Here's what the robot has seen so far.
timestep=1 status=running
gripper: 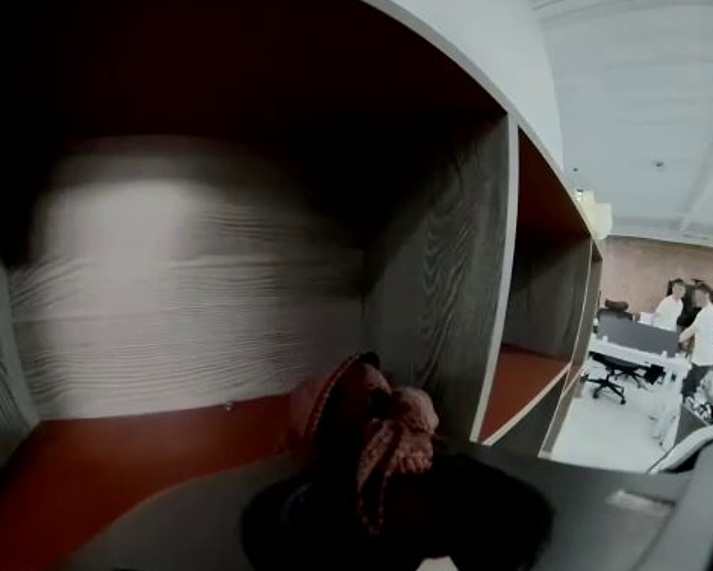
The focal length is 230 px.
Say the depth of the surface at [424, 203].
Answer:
roughly 15 cm
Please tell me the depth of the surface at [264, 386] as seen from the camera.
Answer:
roughly 18 cm
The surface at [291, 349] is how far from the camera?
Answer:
roughly 19 cm
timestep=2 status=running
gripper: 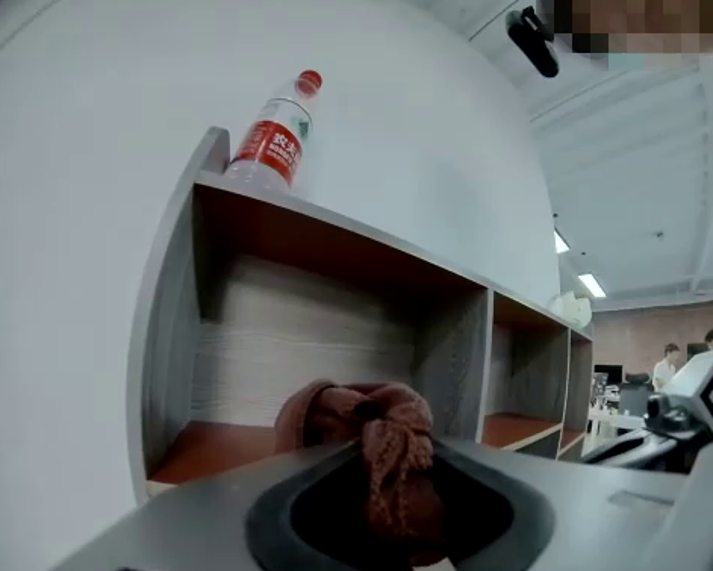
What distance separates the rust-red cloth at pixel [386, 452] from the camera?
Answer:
roughly 8 cm
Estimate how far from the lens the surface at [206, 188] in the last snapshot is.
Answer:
roughly 15 cm
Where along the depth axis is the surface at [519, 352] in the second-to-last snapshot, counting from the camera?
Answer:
roughly 31 cm
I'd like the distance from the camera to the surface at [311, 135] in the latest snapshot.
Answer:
roughly 34 cm
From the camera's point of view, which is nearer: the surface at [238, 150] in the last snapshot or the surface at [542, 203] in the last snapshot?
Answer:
the surface at [238, 150] in the last snapshot
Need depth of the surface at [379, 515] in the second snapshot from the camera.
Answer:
roughly 6 cm
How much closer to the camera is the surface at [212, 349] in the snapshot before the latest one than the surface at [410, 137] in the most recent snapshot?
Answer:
28 cm
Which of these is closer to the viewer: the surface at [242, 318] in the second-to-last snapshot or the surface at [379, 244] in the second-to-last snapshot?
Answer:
the surface at [242, 318] in the second-to-last snapshot
